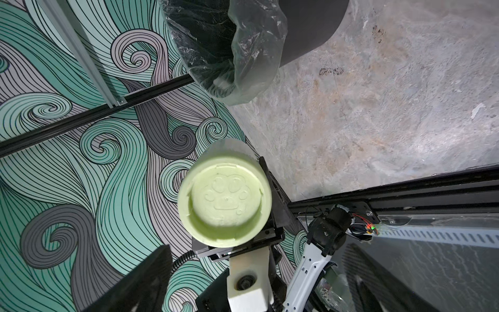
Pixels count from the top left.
would 7.5 centimetres of forward travel leave the gripper short of the pale yellow-green lid
(Y/N)
N
Compute the lateral displacement of the pale yellow-green lid from the center of the fingertips. (Unit: centimeters)
Left 2.7 centimetres
